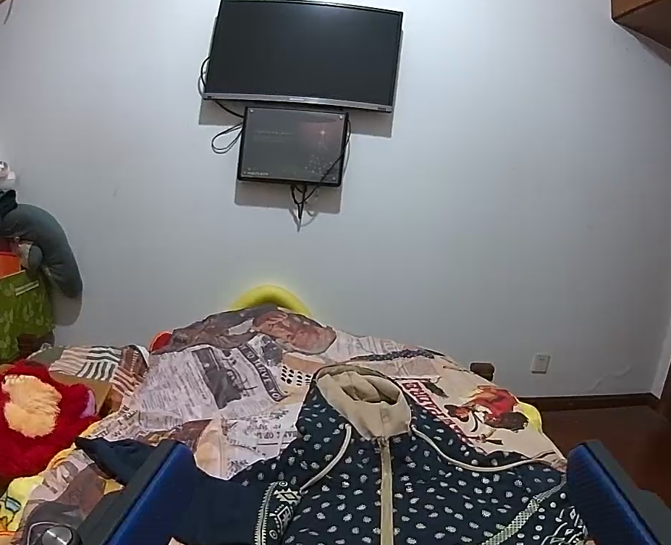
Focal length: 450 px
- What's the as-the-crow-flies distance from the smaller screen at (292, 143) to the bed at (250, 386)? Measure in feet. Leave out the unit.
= 3.4
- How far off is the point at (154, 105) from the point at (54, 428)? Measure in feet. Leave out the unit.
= 4.6
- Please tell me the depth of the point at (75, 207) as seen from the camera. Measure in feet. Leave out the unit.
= 5.4
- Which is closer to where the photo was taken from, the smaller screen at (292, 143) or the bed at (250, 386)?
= bed
